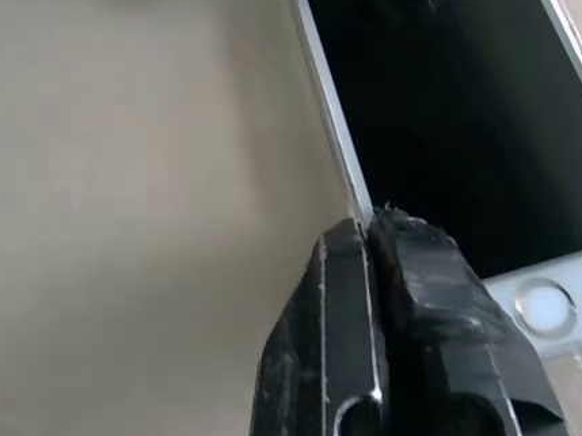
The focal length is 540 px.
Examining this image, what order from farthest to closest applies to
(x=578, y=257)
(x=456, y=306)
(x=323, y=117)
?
(x=323, y=117) → (x=578, y=257) → (x=456, y=306)

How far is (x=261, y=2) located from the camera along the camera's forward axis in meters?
0.124

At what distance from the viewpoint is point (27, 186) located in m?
0.121

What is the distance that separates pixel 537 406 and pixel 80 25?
0.126m

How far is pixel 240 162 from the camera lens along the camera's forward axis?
4.58 inches

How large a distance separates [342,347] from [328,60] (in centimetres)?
7.0

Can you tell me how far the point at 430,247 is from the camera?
86 mm

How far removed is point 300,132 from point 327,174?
0.47 inches

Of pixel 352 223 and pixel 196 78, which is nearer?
pixel 352 223

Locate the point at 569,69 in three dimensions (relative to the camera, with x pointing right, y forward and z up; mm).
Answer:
(55, 102, 29)

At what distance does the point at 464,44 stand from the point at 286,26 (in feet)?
0.136

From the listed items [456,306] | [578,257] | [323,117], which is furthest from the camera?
[323,117]

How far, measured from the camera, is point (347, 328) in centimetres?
6.4

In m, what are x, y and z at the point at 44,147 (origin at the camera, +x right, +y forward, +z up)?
(-0.056, 0.123, 0.016)

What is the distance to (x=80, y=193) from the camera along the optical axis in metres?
0.118

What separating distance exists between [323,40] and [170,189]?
46mm

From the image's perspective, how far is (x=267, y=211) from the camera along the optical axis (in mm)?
113

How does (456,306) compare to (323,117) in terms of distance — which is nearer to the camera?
(456,306)

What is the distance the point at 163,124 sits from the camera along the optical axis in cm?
12.0

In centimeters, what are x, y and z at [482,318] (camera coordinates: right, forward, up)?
(2.5, 6.9, -1.3)

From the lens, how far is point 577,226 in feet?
0.304

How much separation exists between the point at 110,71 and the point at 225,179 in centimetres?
4.0

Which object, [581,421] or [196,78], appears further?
[196,78]
